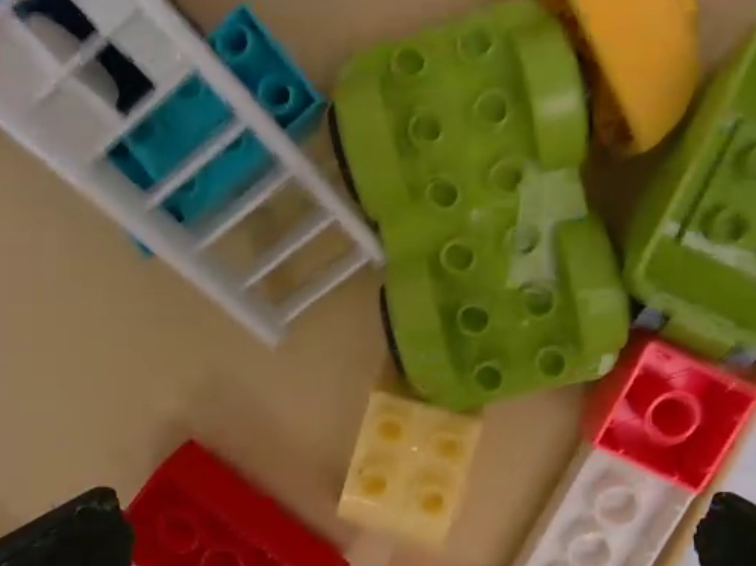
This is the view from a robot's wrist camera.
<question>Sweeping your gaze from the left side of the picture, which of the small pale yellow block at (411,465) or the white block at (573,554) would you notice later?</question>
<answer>The white block.</answer>
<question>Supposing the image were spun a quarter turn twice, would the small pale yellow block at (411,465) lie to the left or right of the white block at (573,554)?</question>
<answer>Right.</answer>
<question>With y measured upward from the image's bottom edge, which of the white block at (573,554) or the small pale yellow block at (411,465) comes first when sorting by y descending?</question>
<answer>The small pale yellow block.</answer>
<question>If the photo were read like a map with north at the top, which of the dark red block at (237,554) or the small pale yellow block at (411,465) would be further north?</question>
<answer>The small pale yellow block.</answer>
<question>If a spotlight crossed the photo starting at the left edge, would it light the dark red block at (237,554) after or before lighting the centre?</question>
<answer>Before.</answer>
